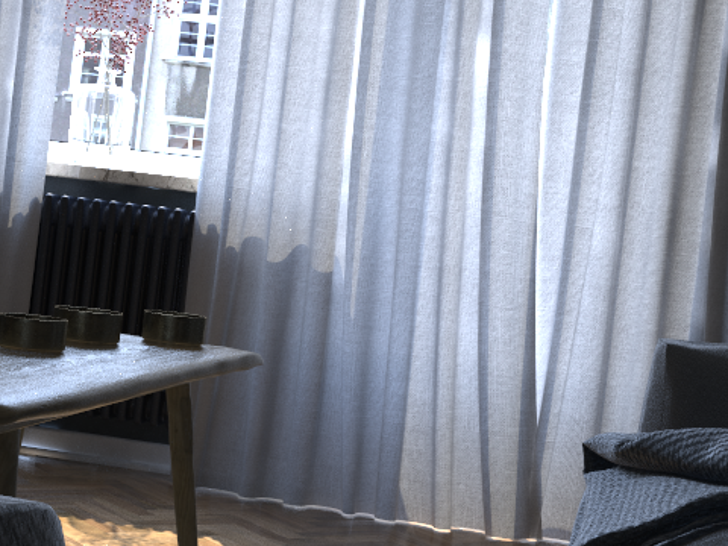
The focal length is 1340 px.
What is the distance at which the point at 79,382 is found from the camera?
1.03 metres

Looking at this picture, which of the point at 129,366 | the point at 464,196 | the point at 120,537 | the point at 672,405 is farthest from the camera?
the point at 464,196

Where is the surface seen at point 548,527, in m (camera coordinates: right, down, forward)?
(0.48, 0.66, 3.49)

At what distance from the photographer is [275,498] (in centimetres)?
358

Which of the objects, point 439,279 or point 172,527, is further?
point 439,279

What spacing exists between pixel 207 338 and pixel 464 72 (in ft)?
3.19

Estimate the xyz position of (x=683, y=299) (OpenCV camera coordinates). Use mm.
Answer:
(805, 67, 3401)

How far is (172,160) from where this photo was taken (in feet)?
13.1

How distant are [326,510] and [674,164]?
1.27 m

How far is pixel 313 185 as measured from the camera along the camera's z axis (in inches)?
141

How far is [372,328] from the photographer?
11.6 ft

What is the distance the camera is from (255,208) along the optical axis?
360cm

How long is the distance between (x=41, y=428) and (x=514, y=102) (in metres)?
1.63

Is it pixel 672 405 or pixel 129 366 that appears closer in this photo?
pixel 129 366

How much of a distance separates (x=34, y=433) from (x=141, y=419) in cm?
39

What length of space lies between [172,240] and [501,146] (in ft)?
3.04

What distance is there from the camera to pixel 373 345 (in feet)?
11.6

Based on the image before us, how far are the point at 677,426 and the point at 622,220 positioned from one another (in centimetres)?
122

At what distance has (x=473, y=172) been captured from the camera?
138 inches

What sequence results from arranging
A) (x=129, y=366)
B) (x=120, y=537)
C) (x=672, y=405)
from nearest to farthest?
(x=129, y=366)
(x=672, y=405)
(x=120, y=537)

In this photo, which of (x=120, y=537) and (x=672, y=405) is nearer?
(x=672, y=405)

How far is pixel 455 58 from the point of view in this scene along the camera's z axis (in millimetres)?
3477

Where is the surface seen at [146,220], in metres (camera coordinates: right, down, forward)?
(-0.59, -0.14, 3.66)
